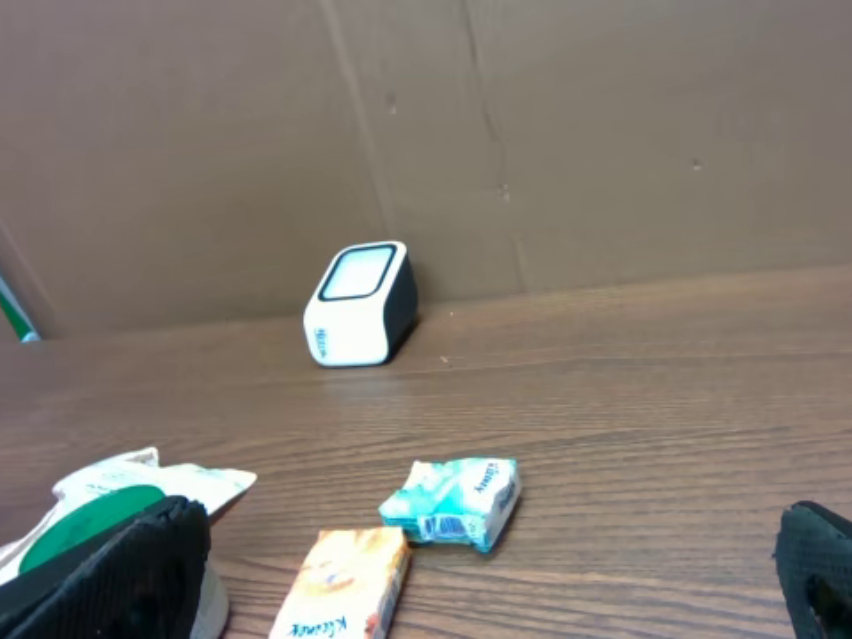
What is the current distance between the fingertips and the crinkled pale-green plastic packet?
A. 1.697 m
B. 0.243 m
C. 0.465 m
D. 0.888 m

B. 0.243 m

